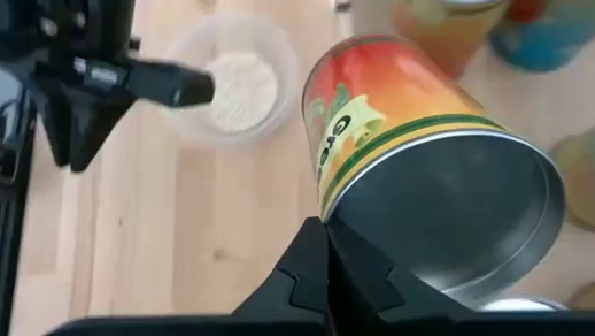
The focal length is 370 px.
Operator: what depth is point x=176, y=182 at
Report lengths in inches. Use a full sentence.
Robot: The estimated depth of point x=176, y=182 from the camera is 16.8 in.
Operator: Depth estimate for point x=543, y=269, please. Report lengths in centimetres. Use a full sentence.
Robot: The estimated depth of point x=543, y=269 from the camera is 24.1 cm.
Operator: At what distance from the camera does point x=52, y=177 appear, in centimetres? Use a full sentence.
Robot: From the lens, point x=52, y=177 is about 44.1 cm away.
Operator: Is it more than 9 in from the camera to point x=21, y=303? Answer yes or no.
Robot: Yes.
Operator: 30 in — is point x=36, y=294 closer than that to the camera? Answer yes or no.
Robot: Yes.
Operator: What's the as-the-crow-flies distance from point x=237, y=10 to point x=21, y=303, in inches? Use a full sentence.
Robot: The distance of point x=237, y=10 from point x=21, y=303 is about 17.1 in.
